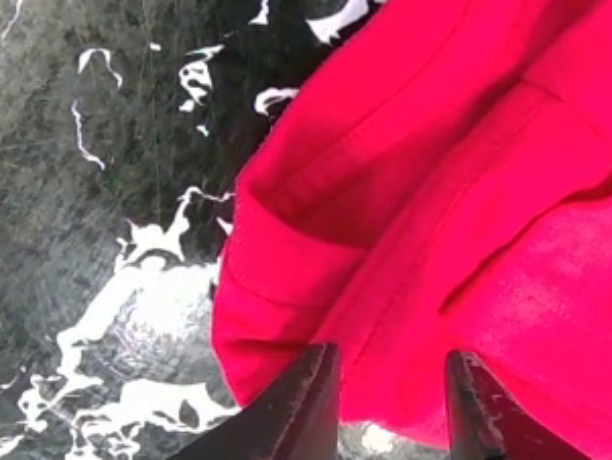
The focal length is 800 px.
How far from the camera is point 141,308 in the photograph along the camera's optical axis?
0.564 feet

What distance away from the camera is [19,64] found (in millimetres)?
150

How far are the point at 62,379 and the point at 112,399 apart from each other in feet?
0.038

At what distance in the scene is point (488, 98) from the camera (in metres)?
0.153

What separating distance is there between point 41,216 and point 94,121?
0.022 m

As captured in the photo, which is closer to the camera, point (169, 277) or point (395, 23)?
point (395, 23)

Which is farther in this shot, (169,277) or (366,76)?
(169,277)

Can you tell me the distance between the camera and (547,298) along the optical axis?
6.31 inches

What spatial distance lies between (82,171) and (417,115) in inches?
2.58

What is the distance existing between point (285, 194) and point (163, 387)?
5.7 centimetres

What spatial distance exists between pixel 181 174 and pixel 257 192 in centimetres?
2.0

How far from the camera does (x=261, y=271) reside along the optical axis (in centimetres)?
15.7

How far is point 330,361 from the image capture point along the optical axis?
0.133m

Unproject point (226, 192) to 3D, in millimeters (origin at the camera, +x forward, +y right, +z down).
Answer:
(164, -16, -7)

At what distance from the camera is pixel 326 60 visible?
15.6 cm

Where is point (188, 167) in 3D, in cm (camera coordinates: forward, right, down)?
(16.1, -2.3, -1.2)

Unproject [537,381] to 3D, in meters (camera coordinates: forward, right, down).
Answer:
(0.167, 0.050, 0.033)

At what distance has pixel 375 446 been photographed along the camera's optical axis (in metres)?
0.196

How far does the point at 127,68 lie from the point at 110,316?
5.3cm

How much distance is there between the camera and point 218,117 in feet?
0.518
